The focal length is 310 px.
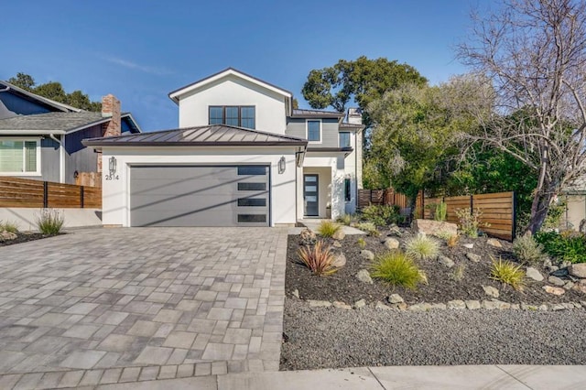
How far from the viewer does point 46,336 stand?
331 centimetres

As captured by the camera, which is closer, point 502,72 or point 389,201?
point 502,72

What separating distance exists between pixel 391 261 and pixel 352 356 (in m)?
2.55

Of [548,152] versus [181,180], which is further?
[181,180]

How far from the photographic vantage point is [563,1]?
7000 mm

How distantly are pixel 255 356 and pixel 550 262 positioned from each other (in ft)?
22.7

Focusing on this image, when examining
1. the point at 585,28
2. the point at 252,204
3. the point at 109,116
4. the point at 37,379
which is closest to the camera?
the point at 37,379

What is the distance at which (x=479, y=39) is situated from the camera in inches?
328

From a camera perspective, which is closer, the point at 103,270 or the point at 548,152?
the point at 103,270

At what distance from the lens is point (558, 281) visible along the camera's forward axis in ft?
19.2

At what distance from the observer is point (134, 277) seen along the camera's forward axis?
16.3 ft

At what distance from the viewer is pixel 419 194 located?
43.3ft

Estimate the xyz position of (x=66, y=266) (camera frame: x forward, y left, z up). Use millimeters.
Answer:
(5496, 4037, -1280)

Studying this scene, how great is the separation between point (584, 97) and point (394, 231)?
579 centimetres

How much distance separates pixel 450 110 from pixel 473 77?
2116 millimetres

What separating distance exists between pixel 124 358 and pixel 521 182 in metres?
11.4

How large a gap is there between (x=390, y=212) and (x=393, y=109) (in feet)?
15.5

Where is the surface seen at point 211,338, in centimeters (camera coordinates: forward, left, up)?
(338, 89, -157)

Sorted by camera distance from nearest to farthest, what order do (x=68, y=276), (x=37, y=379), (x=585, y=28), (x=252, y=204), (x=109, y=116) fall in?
(x=37, y=379) < (x=68, y=276) < (x=585, y=28) < (x=252, y=204) < (x=109, y=116)

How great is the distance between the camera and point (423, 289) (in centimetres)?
521

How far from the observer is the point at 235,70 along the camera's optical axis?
1448 centimetres

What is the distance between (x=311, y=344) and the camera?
3.46 meters

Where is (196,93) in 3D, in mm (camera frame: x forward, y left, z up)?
(14695, 4601, 4819)
